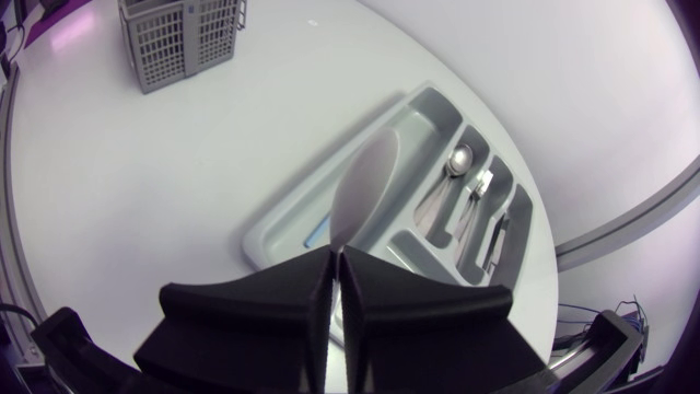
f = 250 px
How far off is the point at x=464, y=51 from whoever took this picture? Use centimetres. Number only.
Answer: 51.8
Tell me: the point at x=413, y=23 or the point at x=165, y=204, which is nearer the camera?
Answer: point at x=165, y=204
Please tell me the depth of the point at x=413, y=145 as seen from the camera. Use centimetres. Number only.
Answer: 35.1
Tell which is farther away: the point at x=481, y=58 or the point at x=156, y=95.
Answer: point at x=481, y=58
